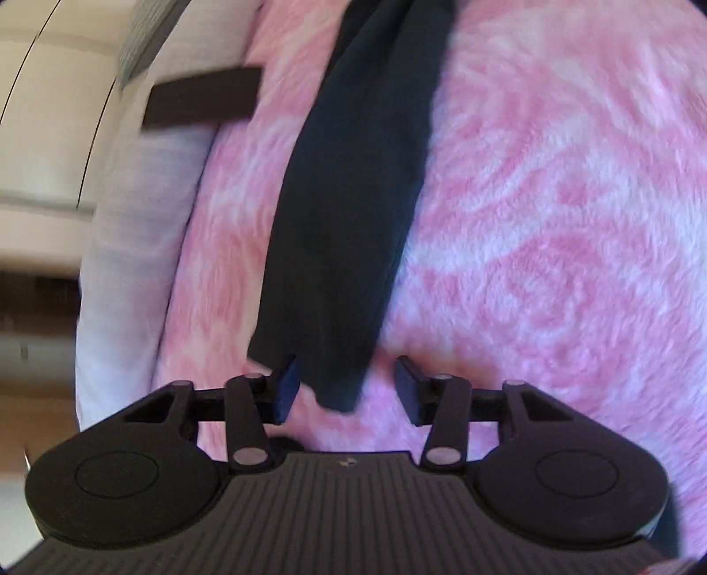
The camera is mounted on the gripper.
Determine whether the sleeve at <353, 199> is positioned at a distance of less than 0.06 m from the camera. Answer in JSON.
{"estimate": false}
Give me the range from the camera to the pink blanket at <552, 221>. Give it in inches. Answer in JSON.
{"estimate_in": 3.9}
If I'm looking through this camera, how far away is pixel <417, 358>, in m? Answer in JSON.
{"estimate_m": 0.134}
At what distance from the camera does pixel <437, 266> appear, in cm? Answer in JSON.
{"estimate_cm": 13.1}
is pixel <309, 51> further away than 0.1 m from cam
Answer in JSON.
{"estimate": true}
